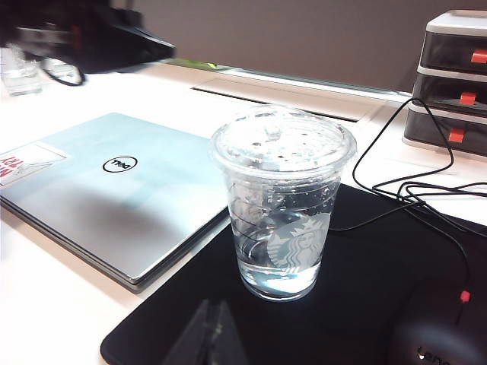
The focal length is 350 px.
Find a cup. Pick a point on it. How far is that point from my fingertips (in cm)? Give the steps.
Where the fingertips would meet: at (215, 315), depth ~ 9.6 cm
Cup: at (281, 156), depth ~ 20.7 cm
Forward = object depth - fingertip depth = 20.7 - 9.6 = 11.1 cm
Right of the fingertips ~ 2.9 cm
Down from the fingertips ~ -5.2 cm
Distance = sqrt(forward**2 + right**2 + down**2) = sqrt(11.1**2 + 2.9**2 + (-5.2)**2) = 12.6 cm
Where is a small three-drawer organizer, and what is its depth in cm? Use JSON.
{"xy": [450, 84], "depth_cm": 43.0}
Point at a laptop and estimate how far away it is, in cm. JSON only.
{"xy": [125, 190], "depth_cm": 37.1}
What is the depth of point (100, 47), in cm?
30.4
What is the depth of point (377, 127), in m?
0.544
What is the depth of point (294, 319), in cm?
24.6
